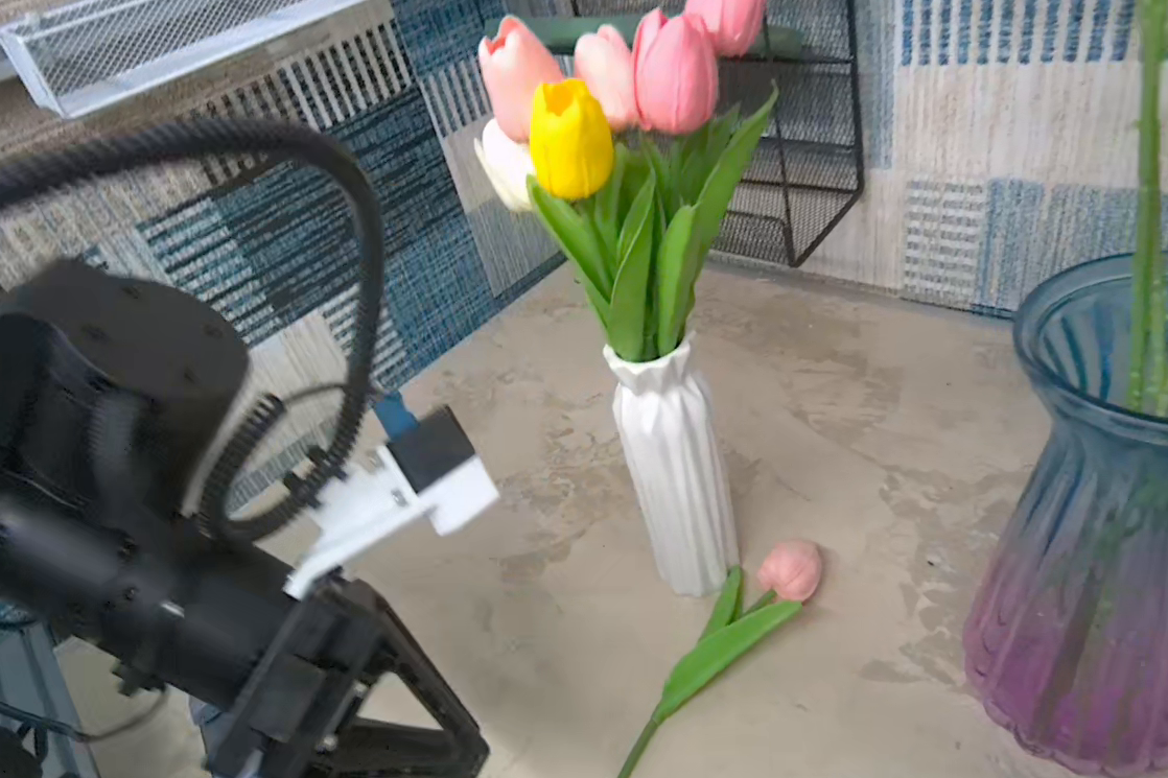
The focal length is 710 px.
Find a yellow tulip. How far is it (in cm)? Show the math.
Position in the image: (570, 124)
Opposite edges: (531, 150), (610, 130)
Size in pixels = sqrt((610 - 531)^2 + (150 - 130)^2) = 81 px
True size: about 3.3 cm
Distance from the camera = focal length * true size / size in pixels = 710 * 3.3 / 81 = 28.9 cm
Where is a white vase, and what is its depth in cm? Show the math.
Position in the image: (660, 390)
Opposite edges: (631, 475), (720, 457)
Size in pixels = sqrt((720 - 631)^2 + (475 - 457)^2) = 91 px
True size: about 5.5 cm
Distance from the camera = focal length * true size / size in pixels = 710 * 5.5 / 91 = 42.9 cm
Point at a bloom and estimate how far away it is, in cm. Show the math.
Position in the image: (675, 50)
Opposite edges: (635, 72), (717, 72)
Size in pixels = 717 - 635 = 82 px
True size: about 3.4 cm
Distance from the camera = focal length * true size / size in pixels = 710 * 3.4 / 82 = 29.4 cm
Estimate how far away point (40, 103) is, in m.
0.507
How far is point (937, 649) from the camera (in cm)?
42.6
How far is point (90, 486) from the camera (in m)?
0.235
